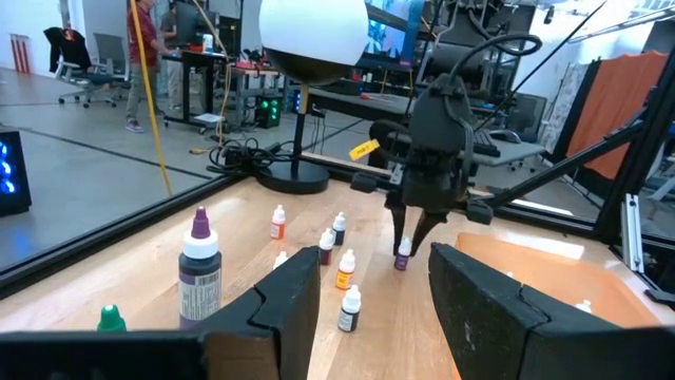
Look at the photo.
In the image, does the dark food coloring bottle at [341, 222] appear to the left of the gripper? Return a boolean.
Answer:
True
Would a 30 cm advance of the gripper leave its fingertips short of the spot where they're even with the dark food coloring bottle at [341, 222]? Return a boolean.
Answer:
True
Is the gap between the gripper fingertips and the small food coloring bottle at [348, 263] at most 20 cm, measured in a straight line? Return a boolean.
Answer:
False
